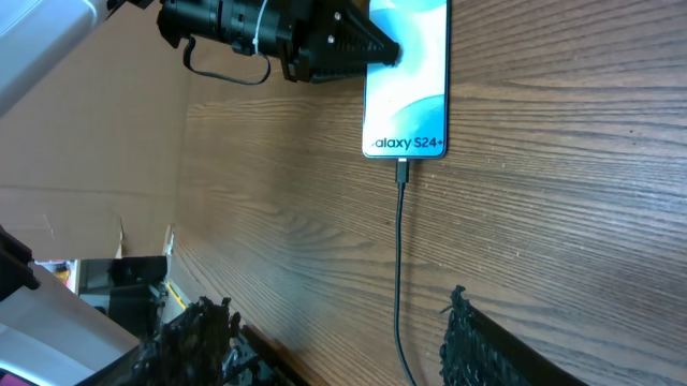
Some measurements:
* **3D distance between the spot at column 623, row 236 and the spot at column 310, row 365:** 0.363m.
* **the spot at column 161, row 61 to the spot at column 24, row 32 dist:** 0.628m.
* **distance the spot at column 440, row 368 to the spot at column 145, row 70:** 0.817m.
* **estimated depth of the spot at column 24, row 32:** 0.227m.
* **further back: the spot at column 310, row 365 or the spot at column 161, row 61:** The spot at column 161, row 61.
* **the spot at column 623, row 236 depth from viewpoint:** 0.218m.
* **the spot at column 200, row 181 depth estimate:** 0.746m.
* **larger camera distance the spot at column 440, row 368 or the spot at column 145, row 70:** The spot at column 145, row 70.
